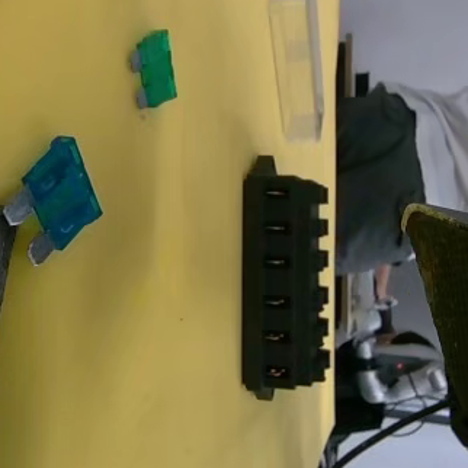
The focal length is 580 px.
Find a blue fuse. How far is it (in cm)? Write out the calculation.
Location: (58, 194)
Edges: (28, 173), (79, 229)
Apparent size = sqrt((79 - 28)^2 + (229 - 173)^2) = 76 px
Actual size: about 1.4 cm
Distance = focal length * actual size / apparent size = 580 * 1.4 / 76 = 10.7 cm
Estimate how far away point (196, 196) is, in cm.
18.9
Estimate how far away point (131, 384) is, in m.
0.14
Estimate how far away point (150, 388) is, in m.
0.15
